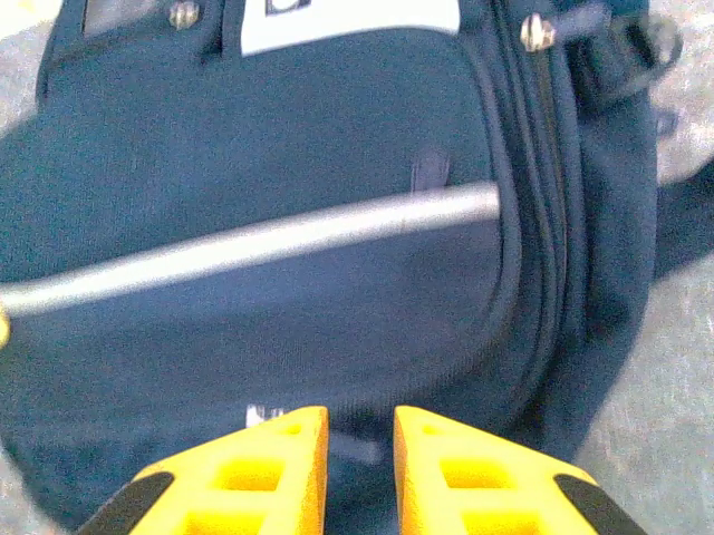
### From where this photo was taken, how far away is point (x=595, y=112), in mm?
179 millimetres

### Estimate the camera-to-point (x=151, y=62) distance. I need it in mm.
233 millimetres

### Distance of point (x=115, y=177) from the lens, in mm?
201 millimetres

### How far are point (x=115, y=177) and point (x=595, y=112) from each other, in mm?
214 millimetres

